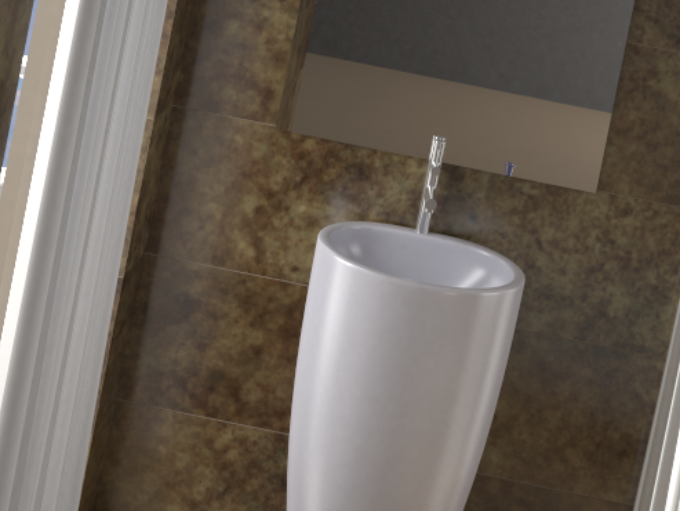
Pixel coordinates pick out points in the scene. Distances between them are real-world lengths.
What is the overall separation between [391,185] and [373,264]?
19cm

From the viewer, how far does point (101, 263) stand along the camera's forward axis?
2.24 meters

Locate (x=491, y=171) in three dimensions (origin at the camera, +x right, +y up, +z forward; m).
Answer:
(0.36, 0.19, 2.83)

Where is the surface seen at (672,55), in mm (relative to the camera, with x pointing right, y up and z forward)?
(777, 452, 2739)

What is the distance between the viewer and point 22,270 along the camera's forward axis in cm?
271

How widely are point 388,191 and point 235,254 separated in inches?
15.5

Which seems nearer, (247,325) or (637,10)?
(637,10)

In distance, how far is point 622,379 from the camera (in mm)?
2951

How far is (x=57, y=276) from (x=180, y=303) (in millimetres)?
1088

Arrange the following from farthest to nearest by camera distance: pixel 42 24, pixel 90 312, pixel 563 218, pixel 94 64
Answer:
pixel 563 218 → pixel 42 24 → pixel 90 312 → pixel 94 64

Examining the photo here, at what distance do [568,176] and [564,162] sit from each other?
0.03 m

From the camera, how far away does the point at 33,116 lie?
2.63m

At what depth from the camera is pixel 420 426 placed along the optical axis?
2.55m

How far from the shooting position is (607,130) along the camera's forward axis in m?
2.79

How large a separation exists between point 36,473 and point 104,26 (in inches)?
29.2

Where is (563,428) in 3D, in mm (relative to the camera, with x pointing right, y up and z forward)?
(530, -394, 2992)

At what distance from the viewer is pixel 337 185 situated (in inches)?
113

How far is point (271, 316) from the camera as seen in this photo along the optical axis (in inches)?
117

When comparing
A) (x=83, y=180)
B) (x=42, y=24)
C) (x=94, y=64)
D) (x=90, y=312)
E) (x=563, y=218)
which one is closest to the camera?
(x=94, y=64)

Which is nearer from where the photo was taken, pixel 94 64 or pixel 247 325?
pixel 94 64

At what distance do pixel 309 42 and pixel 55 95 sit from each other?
59 centimetres

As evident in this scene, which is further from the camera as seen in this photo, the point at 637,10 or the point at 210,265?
the point at 210,265

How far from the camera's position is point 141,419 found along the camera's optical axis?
3.06 meters
